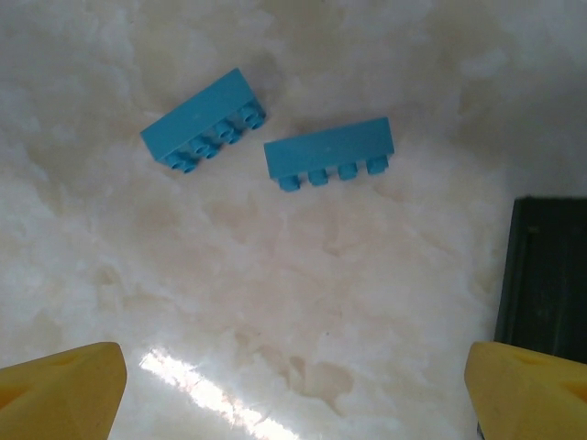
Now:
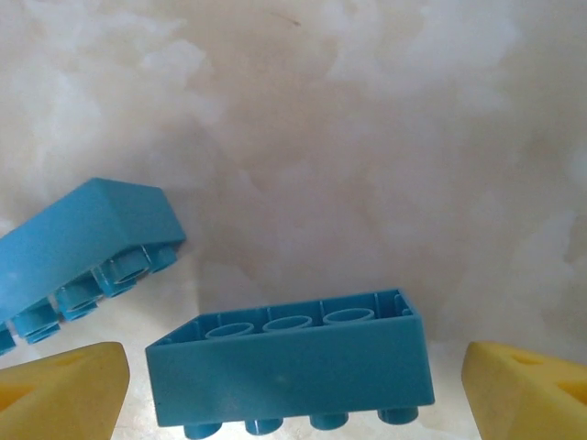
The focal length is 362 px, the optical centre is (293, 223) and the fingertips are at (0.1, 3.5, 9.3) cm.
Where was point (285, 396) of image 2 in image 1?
[330, 156]
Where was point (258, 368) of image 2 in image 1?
[317, 145]
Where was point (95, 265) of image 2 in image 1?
[234, 110]
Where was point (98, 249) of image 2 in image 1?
[236, 102]
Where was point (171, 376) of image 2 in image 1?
[276, 152]
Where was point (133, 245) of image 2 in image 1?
[253, 100]
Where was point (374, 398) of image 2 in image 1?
[368, 152]
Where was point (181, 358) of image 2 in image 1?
[281, 145]
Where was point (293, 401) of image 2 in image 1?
[333, 157]
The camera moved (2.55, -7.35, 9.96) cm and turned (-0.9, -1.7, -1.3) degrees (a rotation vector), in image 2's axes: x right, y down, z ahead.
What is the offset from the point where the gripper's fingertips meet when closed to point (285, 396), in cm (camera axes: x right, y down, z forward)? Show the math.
Match in image 1: (330, 156)
Lens distortion: small
Without the rotation = (330, 156) rotated by (0.9, 1.7, 1.3) degrees = (343, 151)
Shift in y = 151 − 396 = -245 px
Pixels from centre = 151 − 223 = -72 px
Depth = (focal length × move down − pixels from centre × move ahead) ÷ shift = (362 × (-7.35) − (-72) × 9.96) ÷ (-245) = (-2660.7 − (-717.12)) ÷ (-245) = -1943.58 ÷ (-245) = 7.9 cm
Right of the camera = (x − centre x) × depth ÷ focal length = (285 − 293) × 7.9 ÷ 362 = -0.2 cm
Down from the camera = (y − centre y) × depth ÷ focal length = (396 − 223) × 7.9 ÷ 362 = 3.8 cm
From the fingertips = (right, down, depth) − fingertips = (-0.2, 3.8, 7.9) − (0.1, 3.5, 9.3) = (-0.3, 0.3, -1.4) cm
Would the fingertips close on that exact spot? yes
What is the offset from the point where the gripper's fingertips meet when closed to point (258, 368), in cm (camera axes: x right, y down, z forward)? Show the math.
Match in image 1: (317, 145)
Lens distortion: small
Without the rotation = (317, 145) rotated by (0.9, 1.7, 1.3) degrees = (330, 140)
Shift in y = 140 − 368 = -228 px
Pixels from centre = 140 − 223 = -83 px
Depth = (focal length × move down − pixels from centre × move ahead) ÷ shift = (362 × (-7.35) − (-83) × 9.96) ÷ (-228) = (-2660.7 − (-826.68)) ÷ (-228) = -1834.02 ÷ (-228) = 8.0 cm
Right of the camera = (x − centre x) × depth ÷ focal length = (258 − 293) × 8.0 ÷ 362 = -0.8 cm
Down from the camera = (y − centre y) × depth ÷ focal length = (368 − 223) × 8.0 ÷ 362 = 3.2 cm
From the fingertips = (right, down, depth) − fingertips = (-0.8, 3.2, 8.0) − (0.1, 3.5, 9.3) = (-0.9, -0.3, -1.3) cm
Would the fingertips close on that exact spot? yes
